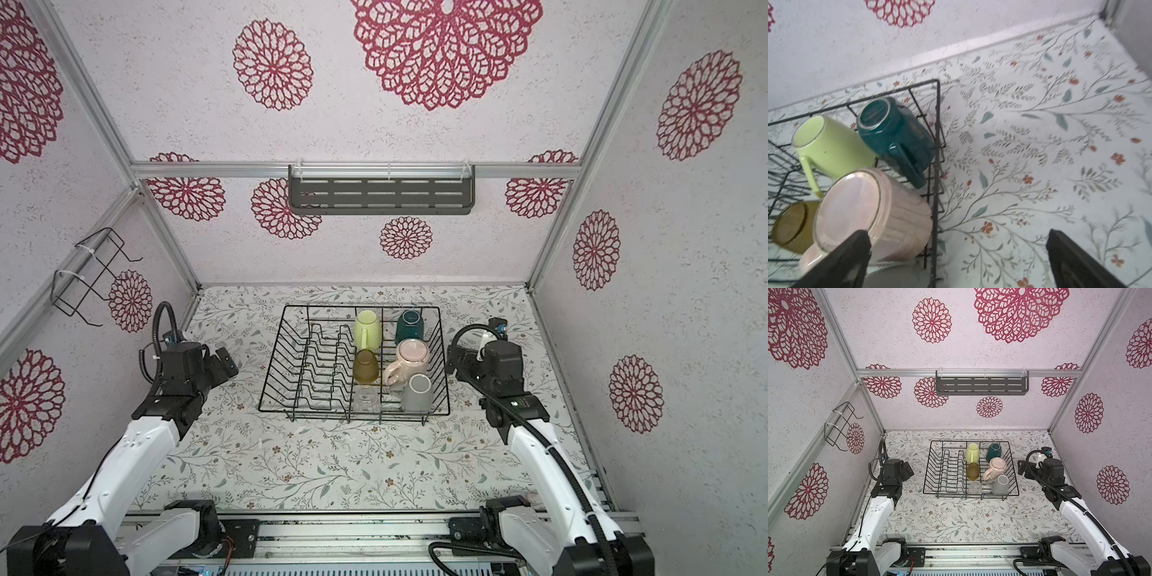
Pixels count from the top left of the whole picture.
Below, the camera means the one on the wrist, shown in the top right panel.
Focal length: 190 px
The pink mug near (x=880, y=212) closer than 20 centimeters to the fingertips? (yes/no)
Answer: yes
